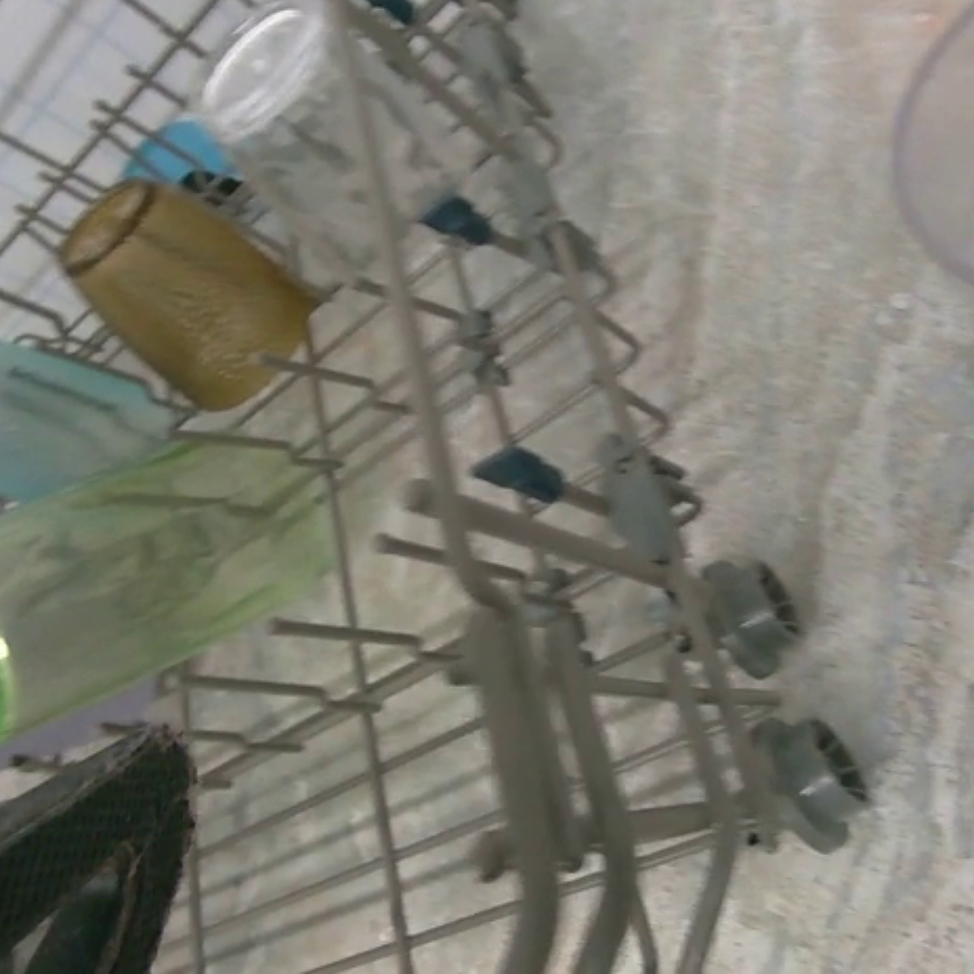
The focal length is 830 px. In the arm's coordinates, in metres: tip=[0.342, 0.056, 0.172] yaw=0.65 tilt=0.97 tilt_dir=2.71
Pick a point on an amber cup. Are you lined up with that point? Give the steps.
Amber cup: pixel (181, 292)
Spot straight below the gripper: (925, 774)
Gap right in the image ≈ -0.222 m
Gap up in the image ≈ 0.175 m
Image right, in the arm's axes = (cos(yaw), sin(yaw)) = (cos(0.65), sin(0.65)) = (0.796, 0.605)
Image up, in the arm's axes = (-sin(yaw), cos(yaw)) = (-0.605, 0.796)
Move = gap right * image right + gap up * image up = -0.222 * (0.796, 0.605) + 0.175 * (-0.605, 0.796) = (-0.283, 0.005) m
Target = tip + move = (0.342, 0.056) + (-0.283, 0.005) = (0.059, 0.061) m
Length of the move = sqrt((-0.283)^2 + 0.005^2) = 0.283 m
Lined up (within 0.02 m)? 0.283 >= 0.02, so no
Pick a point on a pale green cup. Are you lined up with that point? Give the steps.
Pale green cup: pixel (87, 586)
Spot straight below the gripper: (925, 774)
Gap right in the image ≈ -0.214 m
Gap up in the image ≈ 0.056 m
Image right, in the arm's axes = (cos(yaw), sin(yaw)) = (cos(0.65), sin(0.65)) = (0.796, 0.605)
Image up, in the arm's axes = (-sin(yaw), cos(yaw)) = (-0.605, 0.796)
Move = gap right * image right + gap up * image up = -0.214 * (0.796, 0.605) + 0.056 * (-0.605, 0.796) = (-0.204, -0.085) m
Target = tip + move = (0.342, 0.056) + (-0.204, -0.085) = (0.138, -0.029) m
Length of the move = sqrt((-0.204)^2 + (-0.085)^2) = 0.221 m
Lined up (within 0.02 m)? 0.221 >= 0.02, so no
